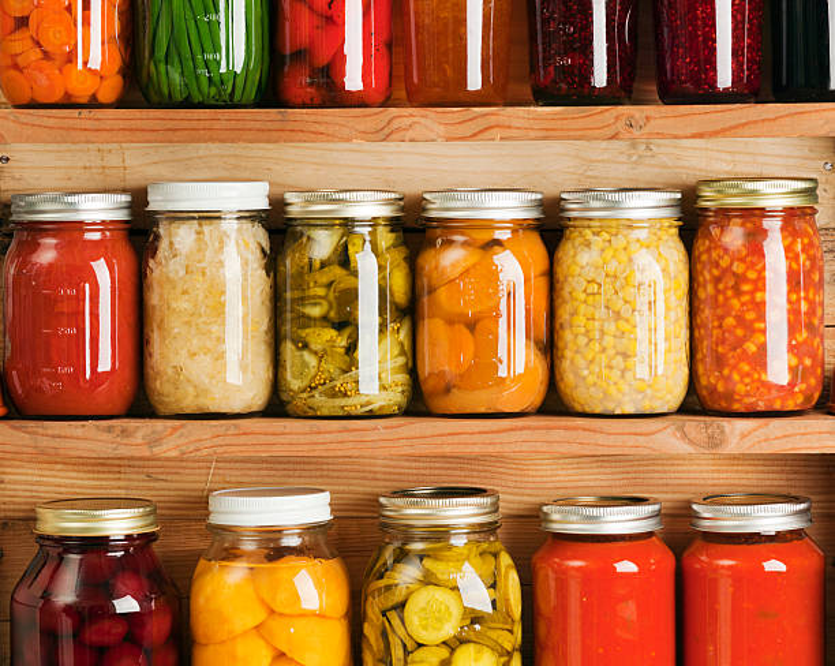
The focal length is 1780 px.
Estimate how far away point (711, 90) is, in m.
1.018
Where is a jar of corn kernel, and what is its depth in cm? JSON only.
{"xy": [620, 302], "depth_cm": 101.7}
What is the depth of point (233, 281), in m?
1.028
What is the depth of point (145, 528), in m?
1.030
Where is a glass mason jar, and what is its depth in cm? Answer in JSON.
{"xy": [209, 298], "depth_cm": 102.4}
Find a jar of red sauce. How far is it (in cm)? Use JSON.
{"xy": [757, 296], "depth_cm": 101.7}
